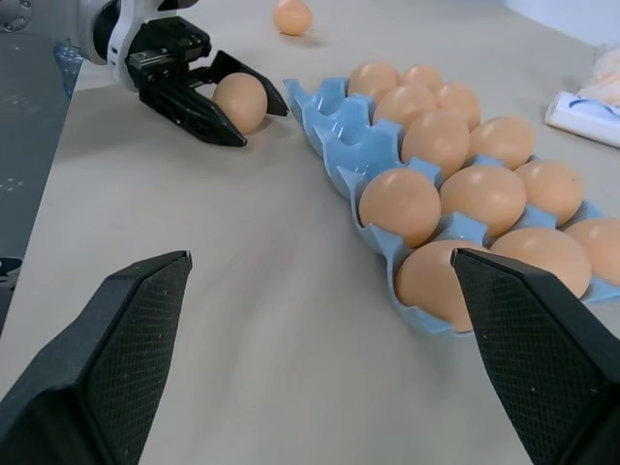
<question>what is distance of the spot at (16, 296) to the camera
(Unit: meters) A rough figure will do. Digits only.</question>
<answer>0.18</answer>
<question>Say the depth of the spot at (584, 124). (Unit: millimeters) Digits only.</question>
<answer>381</answer>
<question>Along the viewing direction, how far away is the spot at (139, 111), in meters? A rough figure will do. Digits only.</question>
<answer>0.31</answer>
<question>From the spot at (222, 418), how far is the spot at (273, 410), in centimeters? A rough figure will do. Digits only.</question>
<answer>2</answer>
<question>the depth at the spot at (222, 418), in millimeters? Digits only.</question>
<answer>148</answer>
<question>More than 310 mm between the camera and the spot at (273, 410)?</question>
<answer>no</answer>
